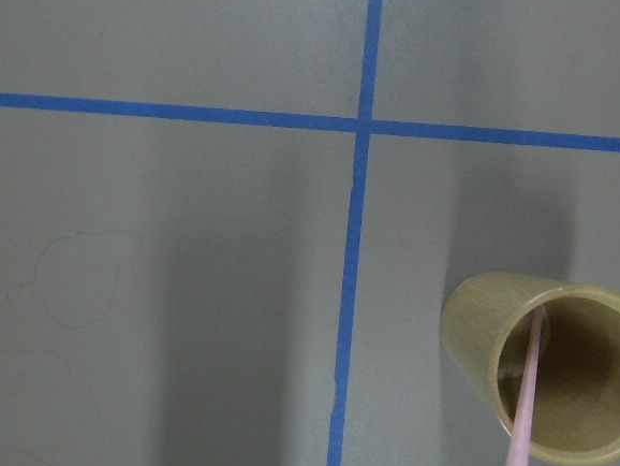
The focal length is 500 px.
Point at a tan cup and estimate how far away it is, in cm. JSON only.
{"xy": [604, 364], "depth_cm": 26.8}
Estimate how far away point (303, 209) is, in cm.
35.2
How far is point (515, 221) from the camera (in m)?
0.346
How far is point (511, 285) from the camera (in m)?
0.264
